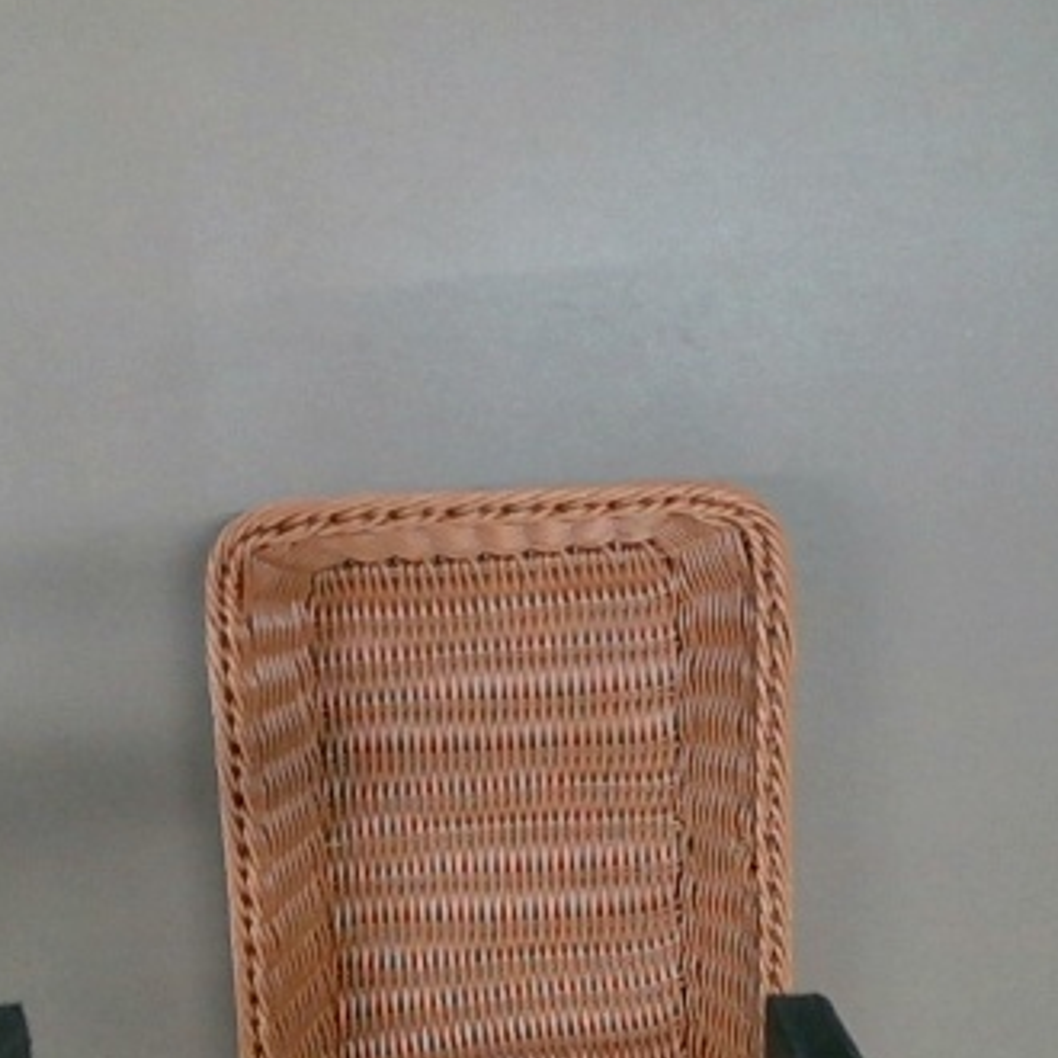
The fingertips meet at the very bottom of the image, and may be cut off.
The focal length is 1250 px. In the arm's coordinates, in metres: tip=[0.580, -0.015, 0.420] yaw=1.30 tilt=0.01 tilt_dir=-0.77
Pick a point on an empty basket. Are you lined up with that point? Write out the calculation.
Empty basket: pixel (498, 857)
Spot straight below the gripper: (455, 587)
Error right in the image ≈ 0.017 m
Error up in the image ≈ -0.129 m
Image right, in the arm's axes = (cos(yaw), sin(yaw)) = (cos(1.30), sin(1.30)) = (0.267, 0.964)
Image up, in the arm's axes = (-sin(yaw), cos(yaw)) = (-0.964, 0.267)
Move = error right · image right + error up · image up = 0.017 · (0.267, 0.964) + (-0.129) · (-0.964, 0.267) = (0.129, -0.018) m
Goal = tip + move = (0.580, -0.015) + (0.129, -0.018) = (0.709, -0.033) m
Distance to move = √(0.129² + (-0.018)²) = 0.130 m
Lined up (within 0.02 m)? 0.130 ≥ 0.02, so no
